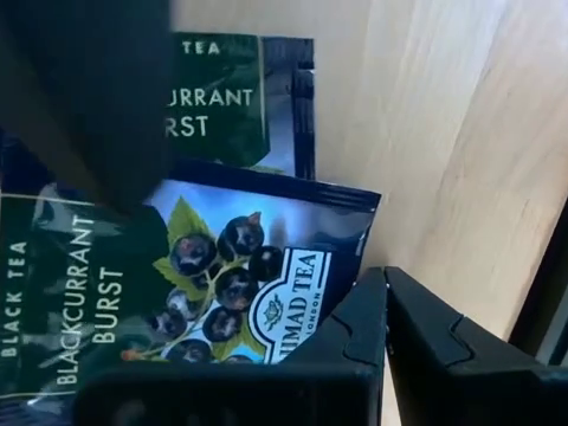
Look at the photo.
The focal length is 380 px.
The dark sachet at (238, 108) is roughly 0.032 metres across.
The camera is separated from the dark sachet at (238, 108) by 0.087 metres.
